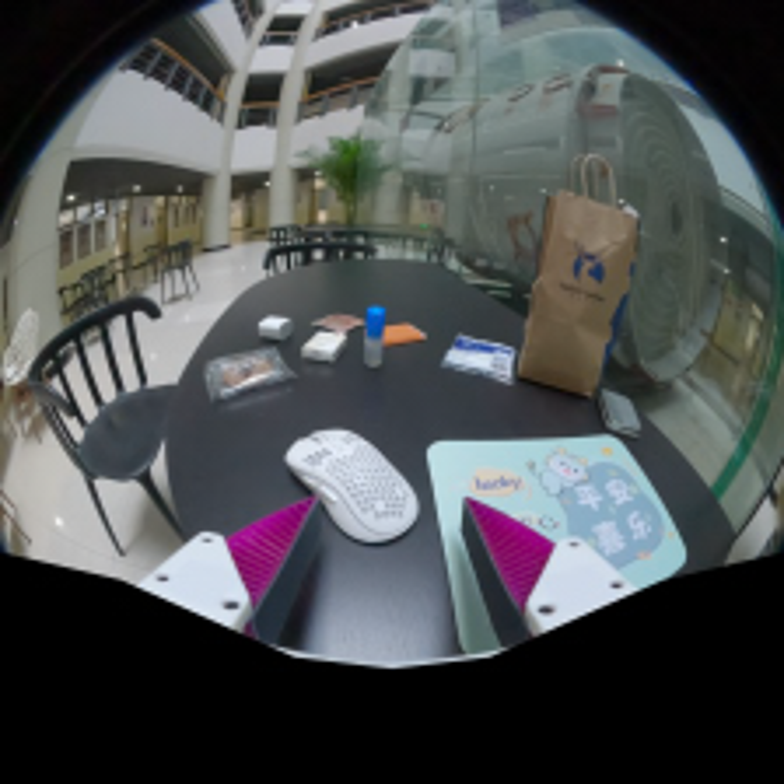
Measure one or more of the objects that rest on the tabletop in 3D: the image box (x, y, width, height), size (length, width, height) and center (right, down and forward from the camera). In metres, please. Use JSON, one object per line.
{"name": "white computer mouse", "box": [284, 430, 136, 112], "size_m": [0.110, 0.057, 0.033], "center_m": [-0.033, 0.071, 0.231]}

